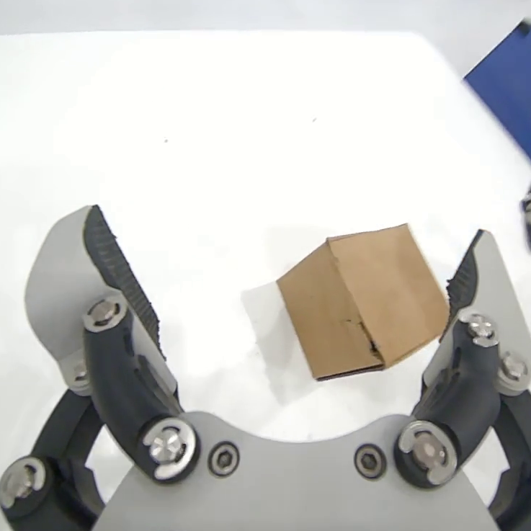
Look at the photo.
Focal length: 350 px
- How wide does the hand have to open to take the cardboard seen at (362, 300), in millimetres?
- 108 mm.
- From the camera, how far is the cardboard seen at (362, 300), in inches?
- 8.4 in.
